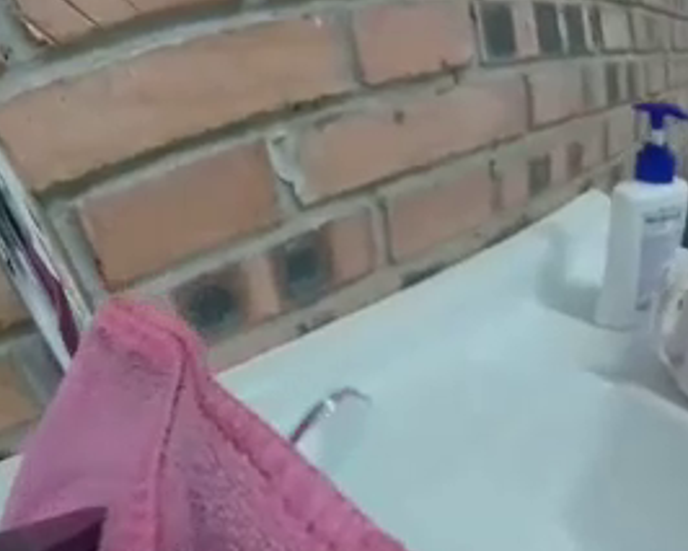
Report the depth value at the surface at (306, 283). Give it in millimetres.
252 millimetres
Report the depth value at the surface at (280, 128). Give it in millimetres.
213 millimetres
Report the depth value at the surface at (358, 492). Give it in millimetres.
205 millimetres
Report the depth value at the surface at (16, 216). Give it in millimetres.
90 millimetres
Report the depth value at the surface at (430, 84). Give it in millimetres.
271 millimetres
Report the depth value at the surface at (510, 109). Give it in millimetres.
330 millimetres
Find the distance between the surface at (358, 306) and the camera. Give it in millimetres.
285 millimetres
